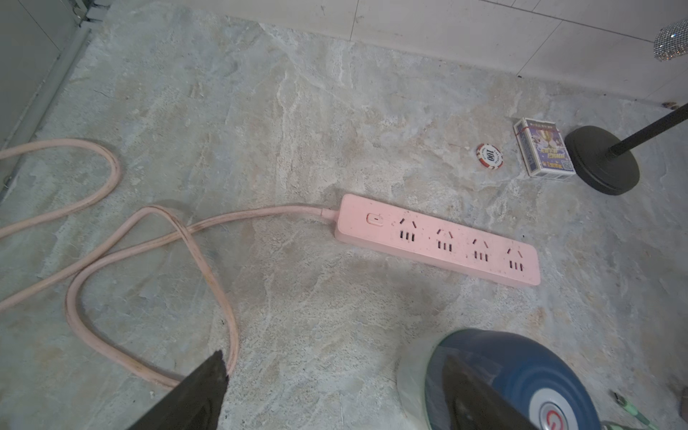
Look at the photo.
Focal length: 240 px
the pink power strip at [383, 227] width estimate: 47 millimetres.
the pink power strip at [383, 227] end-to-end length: 223 millimetres.
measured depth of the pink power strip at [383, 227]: 244 millimetres.
